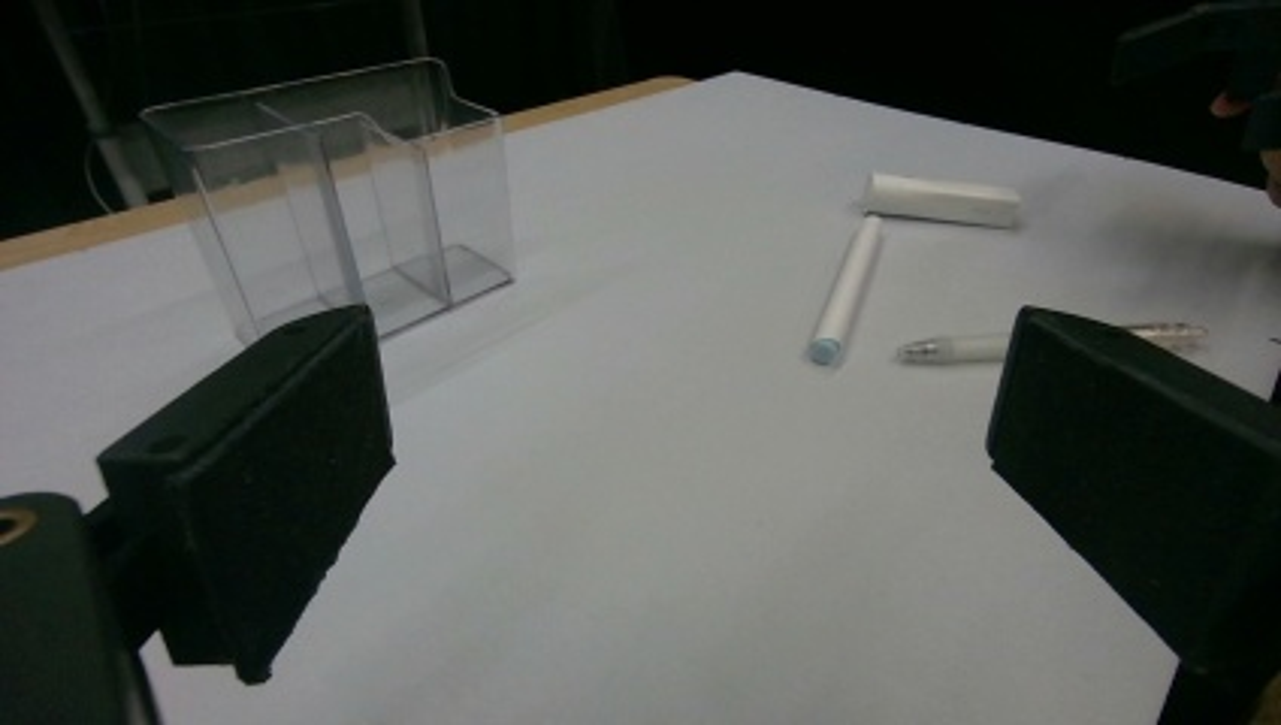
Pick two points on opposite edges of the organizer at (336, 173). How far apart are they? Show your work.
Real size ≈ 13.0 cm
Opposite edges: (194, 234), (506, 177)
Size in pixels = √((506 - 194)² + (234 - 177)²) = 317 px
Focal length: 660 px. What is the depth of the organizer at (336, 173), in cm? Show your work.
Depth = focal length × real size / size in pixels = 660 × 13.0 / 317 = 27.1 cm
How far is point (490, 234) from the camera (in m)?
0.323
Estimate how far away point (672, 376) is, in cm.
28.7
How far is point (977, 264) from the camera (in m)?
0.370
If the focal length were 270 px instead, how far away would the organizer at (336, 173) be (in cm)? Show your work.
Depth = focal length × real size / size in pixels = 270 × 13.0 / 317 = 11.1 cm
